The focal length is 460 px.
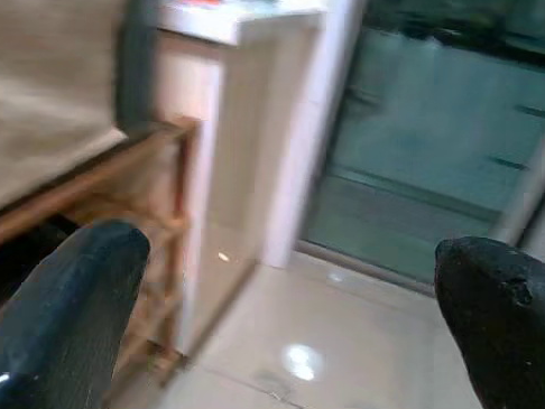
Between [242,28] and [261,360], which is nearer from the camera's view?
[242,28]

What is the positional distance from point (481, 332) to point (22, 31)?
40.9 cm

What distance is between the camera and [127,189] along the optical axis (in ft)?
2.49

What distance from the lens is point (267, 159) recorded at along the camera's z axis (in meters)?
1.03

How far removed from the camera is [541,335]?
69 mm

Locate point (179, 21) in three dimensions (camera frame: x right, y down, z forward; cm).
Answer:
(-13.4, -26.5, 65.1)

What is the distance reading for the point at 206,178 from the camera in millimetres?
775

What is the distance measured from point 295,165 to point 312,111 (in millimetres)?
147

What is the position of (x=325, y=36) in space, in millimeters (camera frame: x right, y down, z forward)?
(121, -386, 1046)

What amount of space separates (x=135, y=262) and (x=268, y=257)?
1.23 metres

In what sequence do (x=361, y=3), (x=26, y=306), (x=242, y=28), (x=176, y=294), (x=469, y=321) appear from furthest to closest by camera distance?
(x=361, y=3)
(x=176, y=294)
(x=242, y=28)
(x=469, y=321)
(x=26, y=306)

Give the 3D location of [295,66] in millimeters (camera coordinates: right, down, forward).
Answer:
(49, -299, 988)

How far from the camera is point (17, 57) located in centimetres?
37.1

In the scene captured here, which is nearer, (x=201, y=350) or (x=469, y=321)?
(x=469, y=321)

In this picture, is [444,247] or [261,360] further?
[261,360]

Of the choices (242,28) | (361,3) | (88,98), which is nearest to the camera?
(88,98)

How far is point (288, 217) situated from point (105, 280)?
1.17 m

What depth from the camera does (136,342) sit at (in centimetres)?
80.5

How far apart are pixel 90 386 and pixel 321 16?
3.387ft

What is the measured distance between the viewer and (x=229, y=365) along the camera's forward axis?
1.03 meters

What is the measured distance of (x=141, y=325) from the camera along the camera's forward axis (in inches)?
31.86

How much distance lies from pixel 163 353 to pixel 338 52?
0.77m

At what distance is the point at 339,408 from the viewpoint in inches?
38.64
